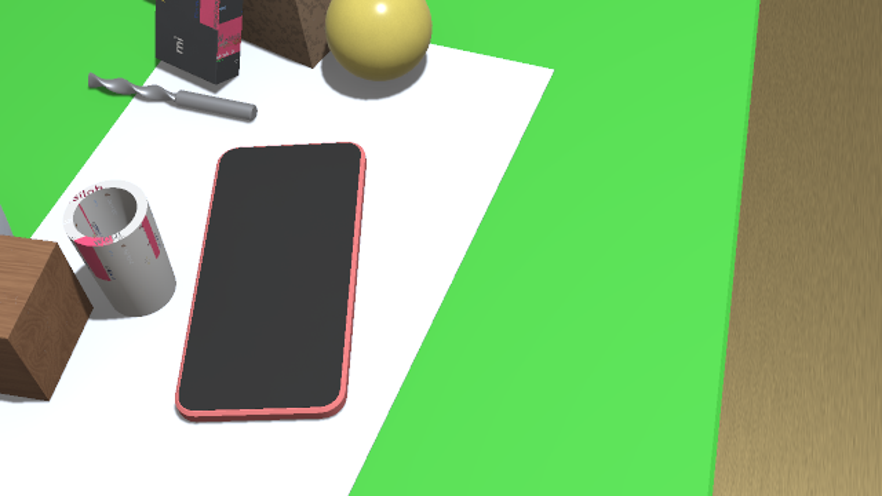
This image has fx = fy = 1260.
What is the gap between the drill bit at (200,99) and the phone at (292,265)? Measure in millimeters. 22
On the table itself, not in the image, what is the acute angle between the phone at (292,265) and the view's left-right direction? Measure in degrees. 88
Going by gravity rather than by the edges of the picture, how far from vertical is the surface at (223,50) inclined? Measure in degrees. 1
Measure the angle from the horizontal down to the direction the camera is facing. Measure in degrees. 52
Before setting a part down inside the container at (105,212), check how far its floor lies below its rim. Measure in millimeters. 56
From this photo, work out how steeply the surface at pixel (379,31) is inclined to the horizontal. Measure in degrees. 52
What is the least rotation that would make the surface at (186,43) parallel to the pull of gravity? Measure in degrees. 24
